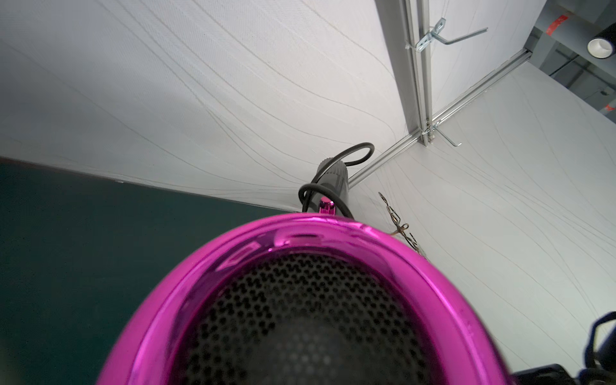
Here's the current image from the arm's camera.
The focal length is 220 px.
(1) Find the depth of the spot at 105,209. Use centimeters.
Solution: 36.1
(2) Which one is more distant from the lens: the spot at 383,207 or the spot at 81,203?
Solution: spot at 383,207
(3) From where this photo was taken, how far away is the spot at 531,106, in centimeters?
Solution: 68.8
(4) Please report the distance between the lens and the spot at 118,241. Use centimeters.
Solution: 34.9
